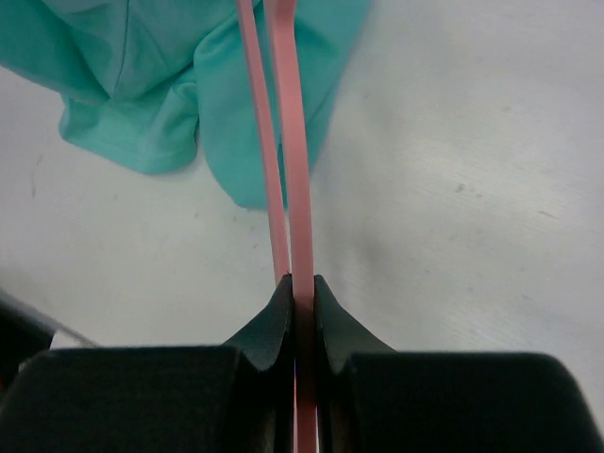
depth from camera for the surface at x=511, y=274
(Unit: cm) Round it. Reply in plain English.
The distance between the lens and the surface at x=511, y=274 is 28 centimeters.
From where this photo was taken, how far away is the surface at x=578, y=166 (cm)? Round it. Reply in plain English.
The surface at x=578, y=166 lies at roughly 27 centimeters from the camera.
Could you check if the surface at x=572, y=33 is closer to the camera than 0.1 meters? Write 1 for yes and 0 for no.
0
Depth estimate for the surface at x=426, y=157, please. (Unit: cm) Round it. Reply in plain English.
The surface at x=426, y=157 lies at roughly 29 centimeters from the camera.
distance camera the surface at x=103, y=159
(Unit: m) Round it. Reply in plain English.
The z-distance from the camera to the surface at x=103, y=159 is 0.35 meters.
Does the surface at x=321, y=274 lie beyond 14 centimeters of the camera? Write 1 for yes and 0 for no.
1
